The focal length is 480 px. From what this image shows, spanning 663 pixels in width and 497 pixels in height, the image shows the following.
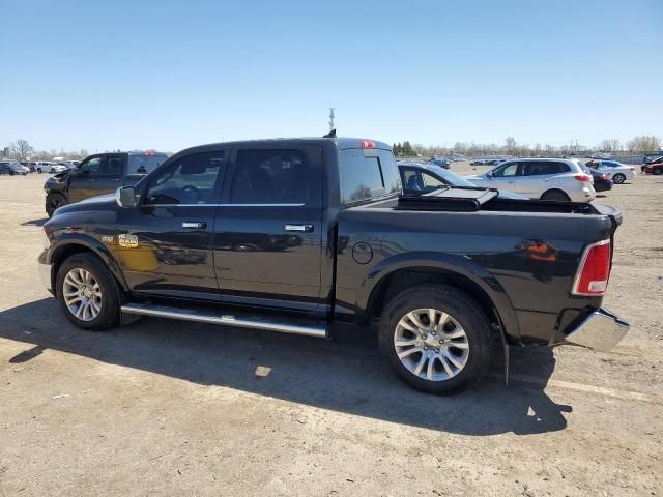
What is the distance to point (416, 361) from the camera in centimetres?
376

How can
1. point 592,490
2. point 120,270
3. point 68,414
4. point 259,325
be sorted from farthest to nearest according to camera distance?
point 120,270 → point 259,325 → point 68,414 → point 592,490

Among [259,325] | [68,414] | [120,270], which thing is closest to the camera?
[68,414]

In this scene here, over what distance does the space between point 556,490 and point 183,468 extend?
2.10 metres

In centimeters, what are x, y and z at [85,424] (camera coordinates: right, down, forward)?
(-170, 121, 332)

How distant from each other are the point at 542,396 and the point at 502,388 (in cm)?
28

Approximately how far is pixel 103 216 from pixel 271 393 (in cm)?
258

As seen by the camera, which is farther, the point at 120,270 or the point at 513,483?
the point at 120,270

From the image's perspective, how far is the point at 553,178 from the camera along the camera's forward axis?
1477 centimetres

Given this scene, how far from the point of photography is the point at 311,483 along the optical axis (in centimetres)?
271

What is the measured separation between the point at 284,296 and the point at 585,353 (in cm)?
280

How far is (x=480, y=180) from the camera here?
50.2 feet

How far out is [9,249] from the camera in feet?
31.3

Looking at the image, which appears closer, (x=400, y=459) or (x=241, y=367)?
(x=400, y=459)

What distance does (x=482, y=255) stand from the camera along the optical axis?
3.38 metres

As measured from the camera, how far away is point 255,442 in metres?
3.09

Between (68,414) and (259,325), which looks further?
(259,325)

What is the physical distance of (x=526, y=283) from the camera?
3297 millimetres

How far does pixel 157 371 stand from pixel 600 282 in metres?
3.52

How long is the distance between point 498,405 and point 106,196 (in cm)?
464

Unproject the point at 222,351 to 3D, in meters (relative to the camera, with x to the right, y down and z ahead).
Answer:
(-1.04, 0.98, 4.56)

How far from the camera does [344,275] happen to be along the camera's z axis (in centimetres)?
385

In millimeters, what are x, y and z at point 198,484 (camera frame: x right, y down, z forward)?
(-745, 1319, 2695)
